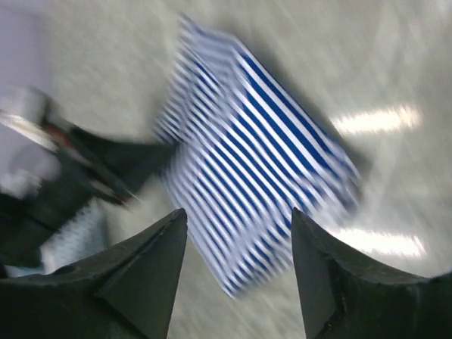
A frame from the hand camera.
Approach-axis distance from fingertips to the striped fabric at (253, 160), please. -> ~9.8cm
Which way is the striped fabric from the fingertips, left or right, and how far? -> Right: 0.9cm
